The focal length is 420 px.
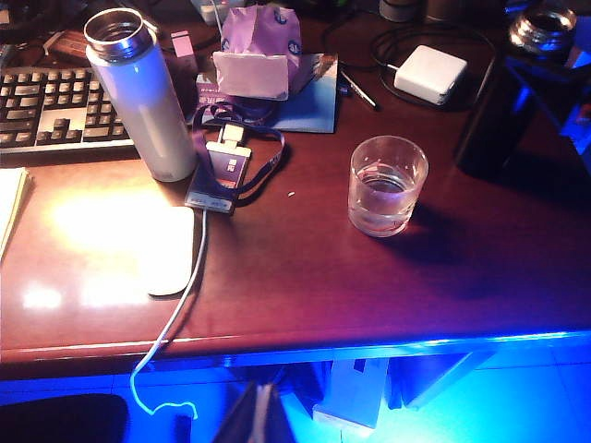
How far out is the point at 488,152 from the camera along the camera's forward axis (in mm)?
498

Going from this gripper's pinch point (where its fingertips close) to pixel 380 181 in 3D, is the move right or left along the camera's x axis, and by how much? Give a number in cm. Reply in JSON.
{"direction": "right", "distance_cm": 9.8}

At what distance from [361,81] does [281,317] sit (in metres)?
0.381

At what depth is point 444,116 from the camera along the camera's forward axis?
1.941 ft

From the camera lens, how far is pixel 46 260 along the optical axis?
48.7cm

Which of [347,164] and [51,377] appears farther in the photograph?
[347,164]

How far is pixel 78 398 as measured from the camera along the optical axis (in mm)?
705

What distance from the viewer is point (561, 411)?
123.5 centimetres

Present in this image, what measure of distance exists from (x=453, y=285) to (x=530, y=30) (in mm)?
258

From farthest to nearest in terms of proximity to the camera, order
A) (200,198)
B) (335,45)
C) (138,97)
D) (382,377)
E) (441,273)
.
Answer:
(382,377) → (335,45) → (200,198) → (441,273) → (138,97)

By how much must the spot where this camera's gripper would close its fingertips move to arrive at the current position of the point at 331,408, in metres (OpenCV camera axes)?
(0.079, 0.435, 0.974)

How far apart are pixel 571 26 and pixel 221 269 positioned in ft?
1.374

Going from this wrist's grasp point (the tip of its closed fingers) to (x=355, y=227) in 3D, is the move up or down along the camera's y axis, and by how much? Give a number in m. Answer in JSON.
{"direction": "up", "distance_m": 0.032}

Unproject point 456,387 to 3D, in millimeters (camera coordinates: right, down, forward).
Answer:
(463, 498, 1275)

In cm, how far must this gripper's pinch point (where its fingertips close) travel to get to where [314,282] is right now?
37.1

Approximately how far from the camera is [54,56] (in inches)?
25.26

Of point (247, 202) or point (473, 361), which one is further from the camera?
point (473, 361)

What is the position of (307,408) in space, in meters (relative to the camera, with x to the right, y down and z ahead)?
(0.013, 0.519, 1.173)

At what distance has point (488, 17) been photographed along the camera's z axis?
70.9 cm

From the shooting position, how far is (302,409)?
1.260 meters

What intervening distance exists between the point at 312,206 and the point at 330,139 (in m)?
0.111

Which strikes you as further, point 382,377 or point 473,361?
point 382,377

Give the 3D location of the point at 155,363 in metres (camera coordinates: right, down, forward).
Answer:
(-0.153, 0.146, 0.436)

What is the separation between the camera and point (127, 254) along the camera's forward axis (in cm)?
48.8

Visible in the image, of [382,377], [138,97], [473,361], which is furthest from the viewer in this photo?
[382,377]

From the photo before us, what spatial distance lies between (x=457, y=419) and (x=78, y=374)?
44.09 inches

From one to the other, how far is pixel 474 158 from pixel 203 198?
0.336 meters
